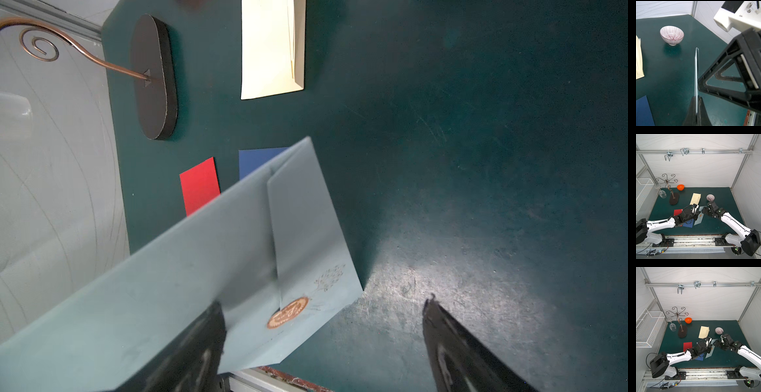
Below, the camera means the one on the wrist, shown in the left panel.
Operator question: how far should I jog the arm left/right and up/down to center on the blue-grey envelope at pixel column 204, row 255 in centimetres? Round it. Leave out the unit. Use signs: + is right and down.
(-4, -4)
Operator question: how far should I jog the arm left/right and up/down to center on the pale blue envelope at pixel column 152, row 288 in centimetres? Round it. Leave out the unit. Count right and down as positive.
(-6, -3)
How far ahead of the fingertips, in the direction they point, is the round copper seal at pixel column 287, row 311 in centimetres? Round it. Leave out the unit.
4
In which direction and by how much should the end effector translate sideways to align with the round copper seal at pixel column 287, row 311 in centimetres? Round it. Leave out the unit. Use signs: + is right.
-2
